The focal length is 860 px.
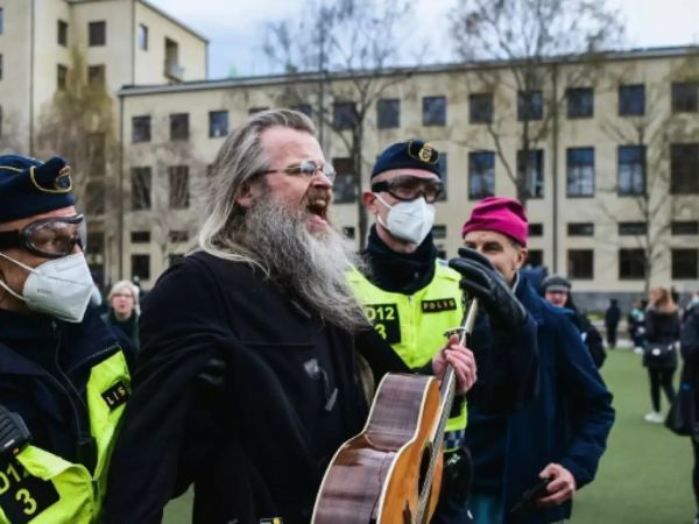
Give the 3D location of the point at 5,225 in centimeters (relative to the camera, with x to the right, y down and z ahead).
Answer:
(-93, -10, 232)

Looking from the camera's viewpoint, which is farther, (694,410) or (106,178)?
(106,178)

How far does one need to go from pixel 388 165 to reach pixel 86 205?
138ft

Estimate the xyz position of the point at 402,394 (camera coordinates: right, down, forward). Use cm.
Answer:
(14, 35, 227)

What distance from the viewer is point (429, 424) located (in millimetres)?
2292

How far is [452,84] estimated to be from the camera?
152 ft

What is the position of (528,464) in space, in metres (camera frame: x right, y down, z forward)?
(0.81, 0.91, 3.91)

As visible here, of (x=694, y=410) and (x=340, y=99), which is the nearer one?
(x=694, y=410)

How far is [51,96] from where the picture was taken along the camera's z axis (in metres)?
51.4

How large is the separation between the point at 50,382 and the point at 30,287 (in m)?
0.26

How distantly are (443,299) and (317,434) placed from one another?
120 cm

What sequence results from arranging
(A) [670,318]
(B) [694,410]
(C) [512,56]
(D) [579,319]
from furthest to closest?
(C) [512,56]
(A) [670,318]
(D) [579,319]
(B) [694,410]

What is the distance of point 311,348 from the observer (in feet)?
7.68

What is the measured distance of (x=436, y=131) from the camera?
46849 mm

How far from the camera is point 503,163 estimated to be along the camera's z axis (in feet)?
142

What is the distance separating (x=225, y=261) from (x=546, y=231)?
45.0 m

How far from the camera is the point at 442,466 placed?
2.67m

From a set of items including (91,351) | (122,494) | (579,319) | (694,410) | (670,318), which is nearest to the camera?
(122,494)

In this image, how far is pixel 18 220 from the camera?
2.33 meters

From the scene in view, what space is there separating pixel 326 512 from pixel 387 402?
0.40m

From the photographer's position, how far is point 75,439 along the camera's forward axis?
223 cm

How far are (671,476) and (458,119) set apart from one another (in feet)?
127

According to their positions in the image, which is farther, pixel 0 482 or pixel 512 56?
pixel 512 56
